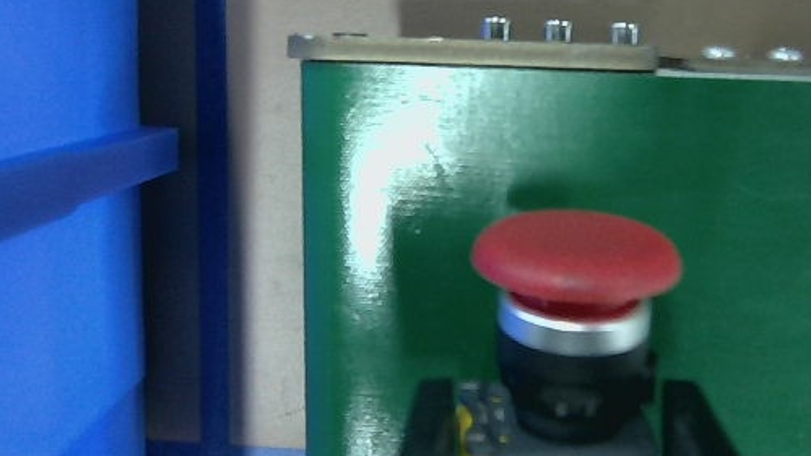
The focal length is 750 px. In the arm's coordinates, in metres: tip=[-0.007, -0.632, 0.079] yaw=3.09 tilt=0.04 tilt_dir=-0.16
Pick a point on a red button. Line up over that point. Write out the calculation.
Red button: pixel (564, 262)
Where the gripper would land: (568, 422)
Gap right in the picture ≈ -0.001 m
Gap up in the picture ≈ 0.040 m
Picture right, in the arm's axes = (cos(yaw), sin(yaw)) = (cos(3.09), sin(3.09)) = (-0.999, 0.052)
Picture up, in the arm's axes = (-sin(yaw), cos(yaw)) = (-0.052, -0.999)
Move = gap right * picture right + gap up * picture up = -0.001 * (-0.999, 0.052) + 0.040 * (-0.052, -0.999) = (-0.001, -0.040) m
Target = tip + move = (-0.007, -0.632) + (-0.001, -0.040) = (-0.008, -0.672) m
Length of the move = sqrt((-0.001)^2 + (-0.040)^2) = 0.040 m
Lined up to begin with (within 0.02 m)? 0.040 >= 0.02, so no
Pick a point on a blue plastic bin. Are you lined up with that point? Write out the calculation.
Blue plastic bin: pixel (70, 153)
Where the gripper would land: (568, 422)
Gap right in the picture ≈ -0.118 m
Gap up in the picture ≈ 0.058 m
Picture right, in the arm's axes = (cos(yaw), sin(yaw)) = (cos(3.09), sin(3.09)) = (-0.999, 0.052)
Picture up, in the arm's axes = (-sin(yaw), cos(yaw)) = (-0.052, -0.999)
Move = gap right * picture right + gap up * picture up = -0.118 * (-0.999, 0.052) + 0.058 * (-0.052, -0.999) = (0.115, -0.064) m
Target = tip + move = (-0.007, -0.632) + (0.115, -0.064) = (0.108, -0.696) m
Length of the move = sqrt(0.115^2 + (-0.064)^2) = 0.132 m
Lined up (within 0.02 m)? 0.132 >= 0.02, so no
